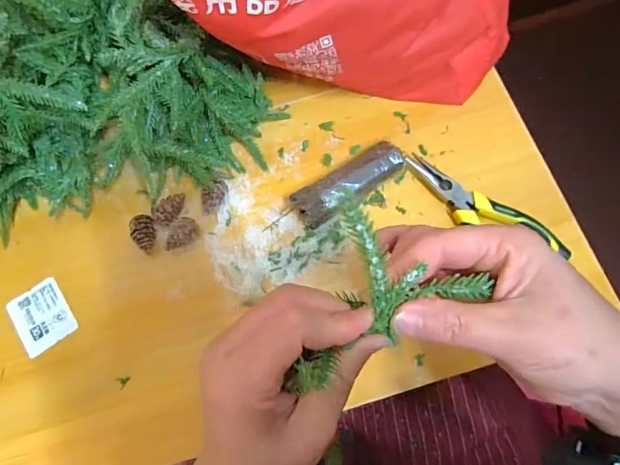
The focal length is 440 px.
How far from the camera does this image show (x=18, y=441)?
0.36 meters

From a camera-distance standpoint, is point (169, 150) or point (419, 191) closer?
point (169, 150)

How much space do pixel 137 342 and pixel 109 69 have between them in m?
0.24

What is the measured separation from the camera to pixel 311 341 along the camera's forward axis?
17.4 cm

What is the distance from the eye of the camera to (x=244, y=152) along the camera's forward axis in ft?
1.44

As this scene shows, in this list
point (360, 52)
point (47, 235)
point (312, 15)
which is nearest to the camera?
point (312, 15)

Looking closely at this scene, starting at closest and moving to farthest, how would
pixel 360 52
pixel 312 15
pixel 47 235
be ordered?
pixel 312 15 → pixel 360 52 → pixel 47 235

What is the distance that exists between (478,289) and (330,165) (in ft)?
0.86

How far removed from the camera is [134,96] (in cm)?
36.0

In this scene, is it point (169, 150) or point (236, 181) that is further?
point (236, 181)

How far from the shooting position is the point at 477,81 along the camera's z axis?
17.55 inches

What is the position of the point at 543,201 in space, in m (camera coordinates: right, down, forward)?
(0.216, -0.029, 0.420)

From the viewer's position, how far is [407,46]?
0.38m

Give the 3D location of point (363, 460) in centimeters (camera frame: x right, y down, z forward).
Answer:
(5.2, 22.2, 43.0)

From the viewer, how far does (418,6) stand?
1.174 ft

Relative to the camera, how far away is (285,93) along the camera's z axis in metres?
0.46

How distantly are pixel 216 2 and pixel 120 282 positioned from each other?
25.4 cm

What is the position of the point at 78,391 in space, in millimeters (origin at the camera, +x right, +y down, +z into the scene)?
(-203, 139, 373)

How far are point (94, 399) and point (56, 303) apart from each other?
0.10 metres

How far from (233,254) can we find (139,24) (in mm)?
215

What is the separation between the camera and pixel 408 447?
41.2 centimetres

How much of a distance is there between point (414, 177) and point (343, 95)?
0.12 m

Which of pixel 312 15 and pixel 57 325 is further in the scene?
pixel 57 325
